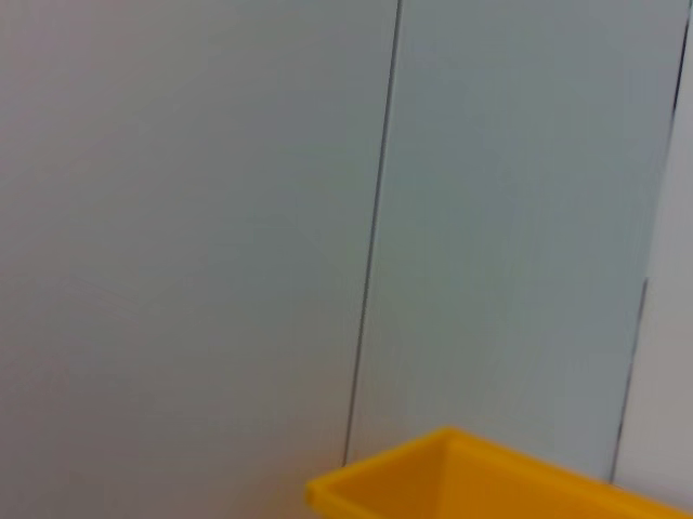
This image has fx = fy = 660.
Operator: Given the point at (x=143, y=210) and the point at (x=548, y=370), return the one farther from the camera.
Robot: point at (x=548, y=370)
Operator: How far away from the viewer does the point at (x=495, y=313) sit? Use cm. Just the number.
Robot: 50
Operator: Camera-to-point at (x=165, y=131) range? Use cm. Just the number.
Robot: 30
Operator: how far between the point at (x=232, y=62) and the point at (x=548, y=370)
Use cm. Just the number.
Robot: 40
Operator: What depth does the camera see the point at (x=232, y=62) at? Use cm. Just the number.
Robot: 31
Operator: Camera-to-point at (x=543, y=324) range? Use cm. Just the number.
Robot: 56
